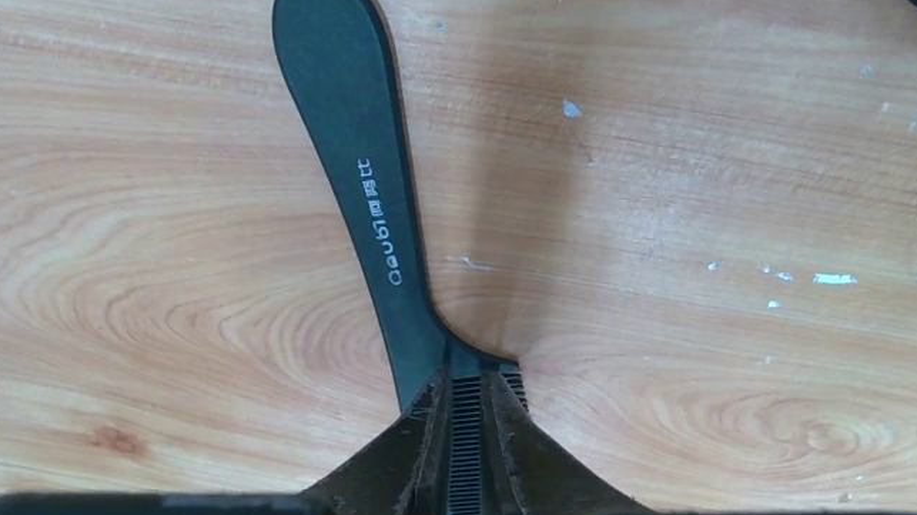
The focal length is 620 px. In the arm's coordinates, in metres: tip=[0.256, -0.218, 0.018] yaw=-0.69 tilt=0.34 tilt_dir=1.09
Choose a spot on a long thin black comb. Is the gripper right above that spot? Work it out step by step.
Long thin black comb: pixel (331, 32)
Going straight down, the gripper lands at: (466, 370)
Error right in the picture ≈ -0.026 m
Error up in the picture ≈ 0.077 m
Picture right, in the arm's axes = (cos(yaw), sin(yaw)) = (cos(-0.69), sin(-0.69)) = (0.771, -0.637)
Picture up, in the arm's axes = (-sin(yaw), cos(yaw)) = (0.637, 0.771)
Move = error right × picture right + error up × picture up = -0.026 × (0.771, -0.637) + 0.077 × (0.637, 0.771) = (0.029, 0.076) m
Goal = tip + move = (0.256, -0.218) + (0.029, 0.076) = (0.285, -0.142) m
Distance to move = √(0.029² + 0.076²) = 0.081 m
Lined up (within 0.02 m)? 0.081 ≥ 0.02, so no
